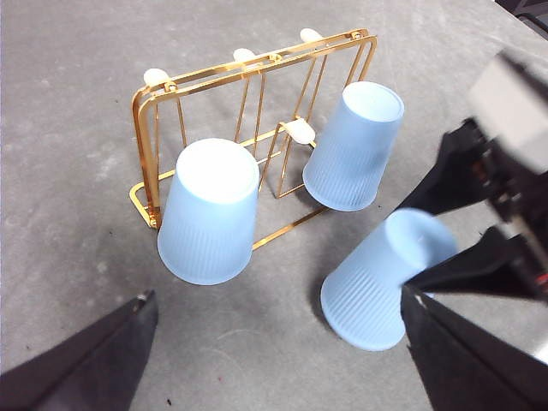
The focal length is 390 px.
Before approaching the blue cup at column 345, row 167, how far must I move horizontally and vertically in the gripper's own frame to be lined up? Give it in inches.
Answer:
Right: 2.4 in / down: 0.9 in.
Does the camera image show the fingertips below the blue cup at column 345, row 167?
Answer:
Yes.
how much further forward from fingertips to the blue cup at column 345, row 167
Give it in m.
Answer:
0.251 m.
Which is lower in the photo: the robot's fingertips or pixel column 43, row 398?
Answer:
Pixel column 43, row 398.
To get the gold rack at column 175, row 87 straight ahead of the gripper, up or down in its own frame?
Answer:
Up.
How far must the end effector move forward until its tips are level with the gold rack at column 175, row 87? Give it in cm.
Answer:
17.0 cm.
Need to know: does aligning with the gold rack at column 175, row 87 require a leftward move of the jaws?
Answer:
Yes.
